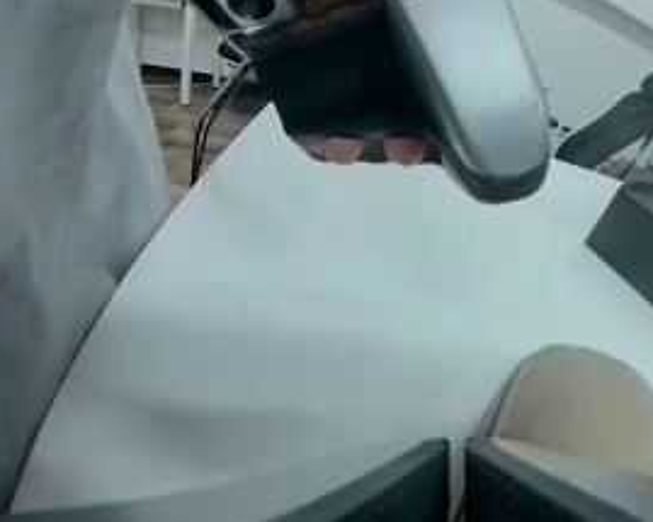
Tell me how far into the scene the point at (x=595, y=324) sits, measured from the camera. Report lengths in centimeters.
Roughly 21.4 centimeters
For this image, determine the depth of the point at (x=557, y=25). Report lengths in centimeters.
Roughly 193.9 centimeters
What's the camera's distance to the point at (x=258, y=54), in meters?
Roughly 0.145 meters
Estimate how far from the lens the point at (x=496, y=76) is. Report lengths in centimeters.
Roughly 7.8 centimeters
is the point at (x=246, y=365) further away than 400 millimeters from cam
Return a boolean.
False
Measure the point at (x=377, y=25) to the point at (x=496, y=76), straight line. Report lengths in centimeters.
Roughly 6.1 centimeters
